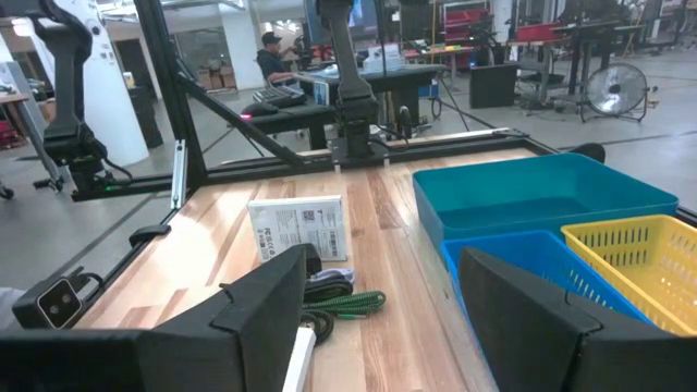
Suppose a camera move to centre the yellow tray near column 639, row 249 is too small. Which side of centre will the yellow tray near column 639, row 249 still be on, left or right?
right
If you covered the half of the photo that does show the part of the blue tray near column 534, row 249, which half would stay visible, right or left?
left
